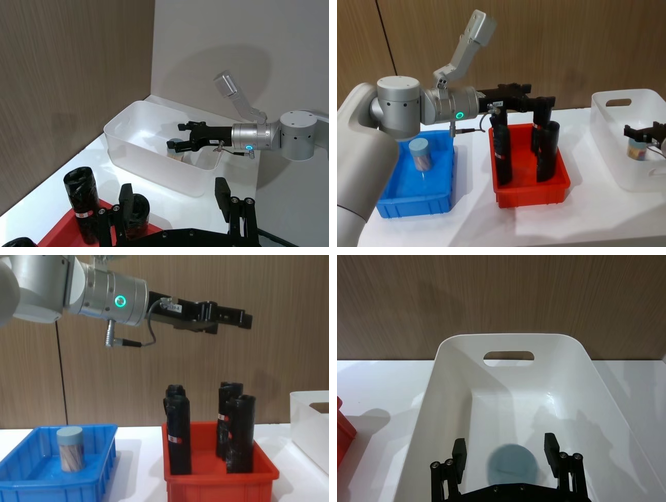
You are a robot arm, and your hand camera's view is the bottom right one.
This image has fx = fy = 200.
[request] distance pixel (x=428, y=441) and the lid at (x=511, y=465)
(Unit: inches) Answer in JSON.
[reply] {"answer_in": 4.9}
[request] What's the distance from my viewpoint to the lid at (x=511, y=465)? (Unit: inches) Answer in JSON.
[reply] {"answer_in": 10.9}
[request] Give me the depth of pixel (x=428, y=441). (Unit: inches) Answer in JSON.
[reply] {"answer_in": 8.2}
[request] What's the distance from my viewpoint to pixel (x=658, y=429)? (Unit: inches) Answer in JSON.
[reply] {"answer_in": 12.8}
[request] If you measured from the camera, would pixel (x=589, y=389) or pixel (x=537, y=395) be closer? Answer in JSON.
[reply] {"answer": "pixel (x=589, y=389)"}
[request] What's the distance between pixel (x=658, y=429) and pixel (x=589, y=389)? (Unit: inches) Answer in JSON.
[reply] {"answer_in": 6.8}
